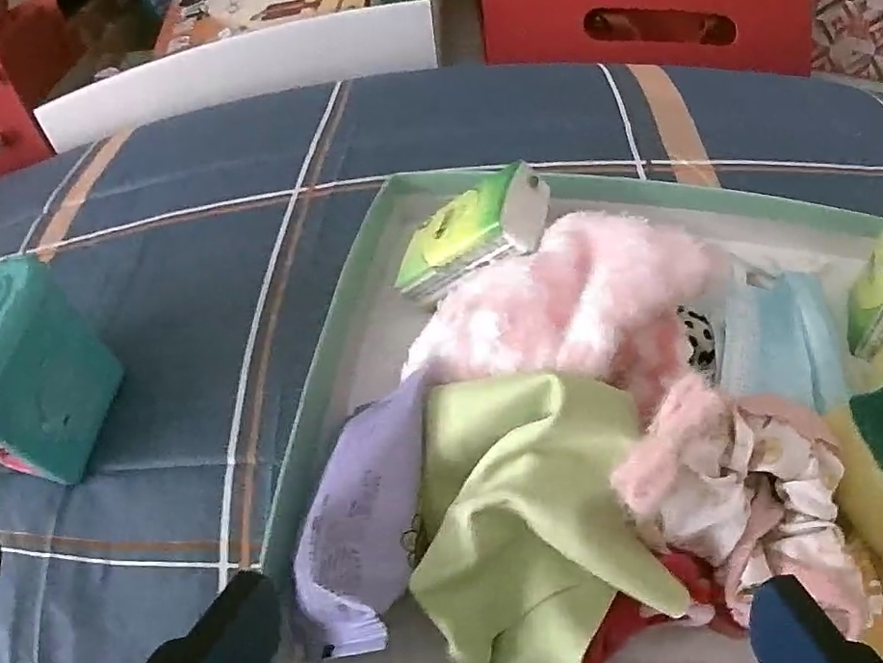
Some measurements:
Prompt: Suppose a robot drags the pink floral scrunchie a little to the left. Relative to the image, is that toward the centre or away from the centre?
Response: toward the centre

Prompt: Which side of the pink floral scrunchie would you tap to send it toward the middle of the picture, left or right?
Response: right

